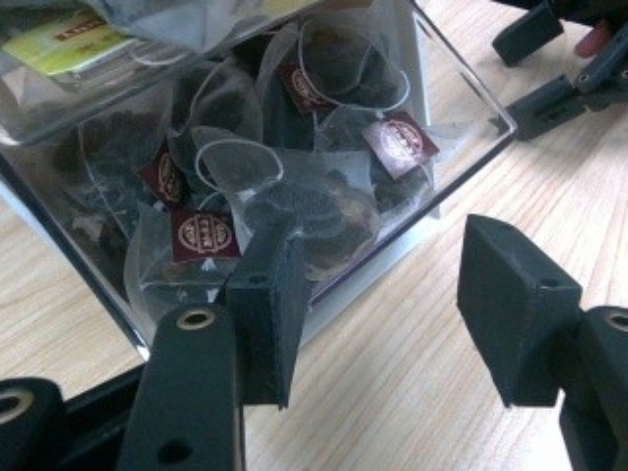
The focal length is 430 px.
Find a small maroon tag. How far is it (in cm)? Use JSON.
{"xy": [203, 228], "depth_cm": 12.2}
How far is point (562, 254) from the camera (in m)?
0.199
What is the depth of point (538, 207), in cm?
21.8
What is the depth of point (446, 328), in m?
0.180
